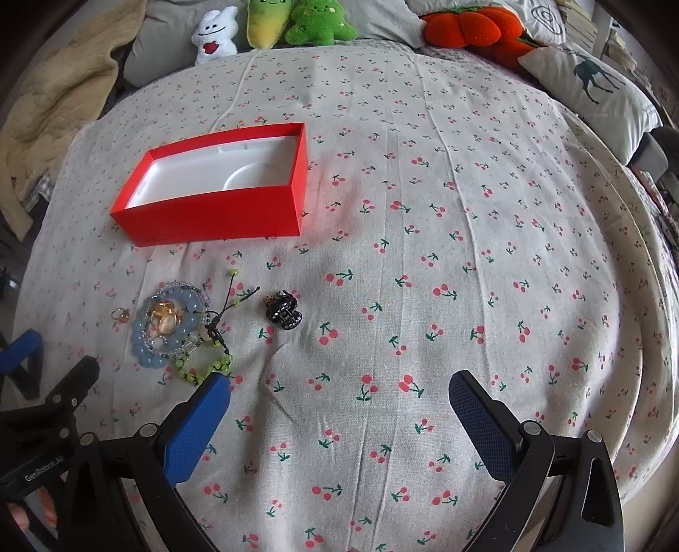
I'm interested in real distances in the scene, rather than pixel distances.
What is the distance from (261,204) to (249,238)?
4.3cm

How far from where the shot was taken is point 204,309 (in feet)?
0.603

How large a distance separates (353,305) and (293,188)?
0.092 metres

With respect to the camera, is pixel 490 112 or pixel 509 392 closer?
pixel 509 392

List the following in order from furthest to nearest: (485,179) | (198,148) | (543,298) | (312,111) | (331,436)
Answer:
(312,111)
(485,179)
(198,148)
(543,298)
(331,436)

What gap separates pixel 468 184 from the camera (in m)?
0.229

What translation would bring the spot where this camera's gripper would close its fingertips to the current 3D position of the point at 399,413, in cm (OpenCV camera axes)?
(3.5, 3.4, 1.8)

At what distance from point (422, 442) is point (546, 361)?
0.409 feet

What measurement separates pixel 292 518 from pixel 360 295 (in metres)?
0.162

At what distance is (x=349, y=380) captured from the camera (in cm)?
15.8

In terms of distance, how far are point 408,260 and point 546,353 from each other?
0.143 metres

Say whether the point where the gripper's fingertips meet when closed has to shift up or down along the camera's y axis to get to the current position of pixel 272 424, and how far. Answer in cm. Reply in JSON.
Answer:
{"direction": "down", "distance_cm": 4.0}

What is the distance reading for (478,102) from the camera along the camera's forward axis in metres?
0.289

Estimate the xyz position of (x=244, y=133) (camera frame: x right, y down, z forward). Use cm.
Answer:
(-9.1, -15.5, 19.8)

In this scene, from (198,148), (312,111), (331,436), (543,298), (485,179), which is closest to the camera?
(331,436)

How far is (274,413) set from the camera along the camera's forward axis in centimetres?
14.6

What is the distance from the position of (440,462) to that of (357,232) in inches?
7.01

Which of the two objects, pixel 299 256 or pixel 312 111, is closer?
pixel 299 256

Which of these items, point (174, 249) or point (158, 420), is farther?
point (174, 249)

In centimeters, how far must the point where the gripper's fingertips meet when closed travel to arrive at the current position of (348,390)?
3.3

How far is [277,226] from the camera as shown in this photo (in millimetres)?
197

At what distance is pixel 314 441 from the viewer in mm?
141

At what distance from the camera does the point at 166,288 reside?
0.614ft

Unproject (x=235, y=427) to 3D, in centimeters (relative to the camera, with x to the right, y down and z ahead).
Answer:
(-6.9, 8.3, 14.6)

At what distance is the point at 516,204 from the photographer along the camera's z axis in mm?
222

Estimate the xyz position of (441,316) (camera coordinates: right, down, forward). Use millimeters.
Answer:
(73, 12, 179)

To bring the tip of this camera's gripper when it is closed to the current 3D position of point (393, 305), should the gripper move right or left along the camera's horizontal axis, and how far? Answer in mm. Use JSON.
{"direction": "right", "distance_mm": 36}
